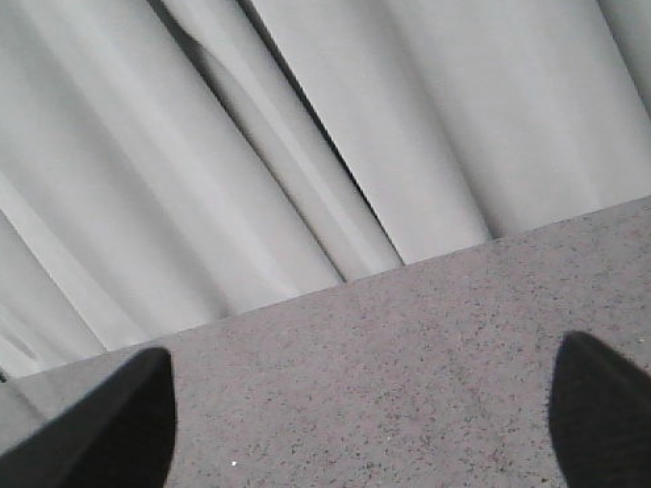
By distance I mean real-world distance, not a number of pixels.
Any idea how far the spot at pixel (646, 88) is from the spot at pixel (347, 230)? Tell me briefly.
Straight line: 31.1 cm.
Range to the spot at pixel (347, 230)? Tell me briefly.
67.5 cm or so.
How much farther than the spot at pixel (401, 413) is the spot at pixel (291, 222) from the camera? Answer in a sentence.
The gap is 21.7 cm.
